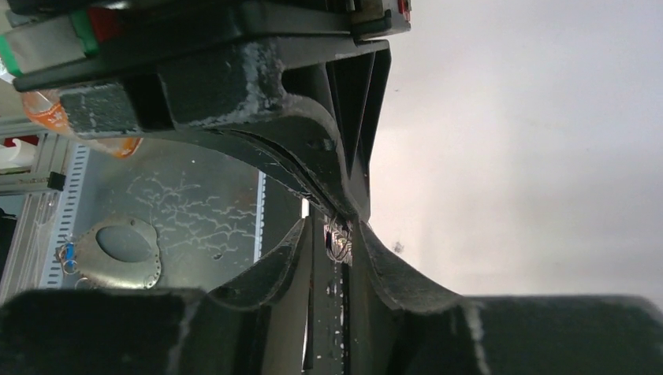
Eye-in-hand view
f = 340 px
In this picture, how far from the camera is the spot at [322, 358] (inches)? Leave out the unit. 17.1
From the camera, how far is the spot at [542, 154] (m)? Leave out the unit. 0.448
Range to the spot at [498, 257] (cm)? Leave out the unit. 42.6
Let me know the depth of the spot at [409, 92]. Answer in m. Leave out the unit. 0.515
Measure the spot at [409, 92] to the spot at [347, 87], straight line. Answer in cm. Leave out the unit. 42.1
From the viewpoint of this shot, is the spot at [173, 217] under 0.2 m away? no
